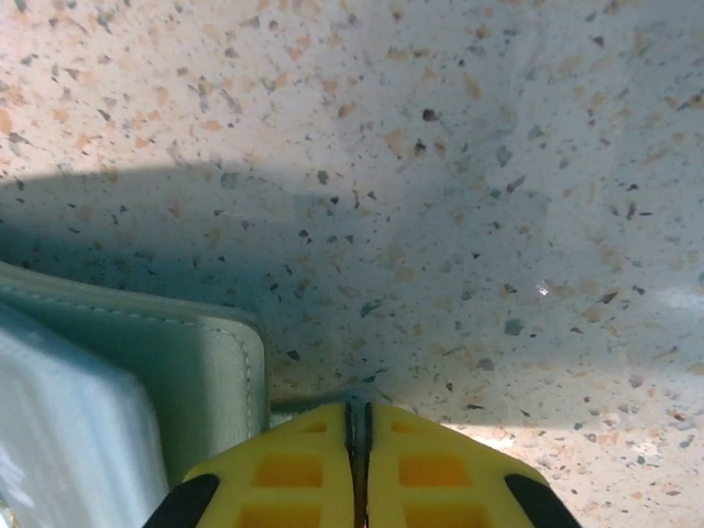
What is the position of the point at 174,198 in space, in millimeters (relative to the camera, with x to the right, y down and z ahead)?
(-35, -14, 83)

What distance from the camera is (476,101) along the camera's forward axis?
0.070m

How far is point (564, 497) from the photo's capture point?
0.336ft

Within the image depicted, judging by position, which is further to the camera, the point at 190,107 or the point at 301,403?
the point at 301,403

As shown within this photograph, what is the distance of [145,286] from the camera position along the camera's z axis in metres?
0.093

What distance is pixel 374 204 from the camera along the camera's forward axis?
7.9cm

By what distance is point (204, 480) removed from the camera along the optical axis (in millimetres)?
61

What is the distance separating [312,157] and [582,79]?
4.5 cm

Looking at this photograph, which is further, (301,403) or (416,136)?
(301,403)

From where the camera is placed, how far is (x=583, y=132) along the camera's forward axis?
6.9 centimetres

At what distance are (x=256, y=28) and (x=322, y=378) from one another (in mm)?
70

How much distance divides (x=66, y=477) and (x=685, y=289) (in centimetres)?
14.3

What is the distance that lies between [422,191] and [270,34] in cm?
3.6

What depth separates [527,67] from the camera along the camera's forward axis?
0.219 feet

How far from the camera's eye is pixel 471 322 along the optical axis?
0.283ft

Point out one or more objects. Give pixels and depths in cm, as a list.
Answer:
- cover (188, 364): 8.8 cm

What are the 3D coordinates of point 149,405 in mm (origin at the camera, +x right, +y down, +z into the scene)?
(-44, 29, 91)
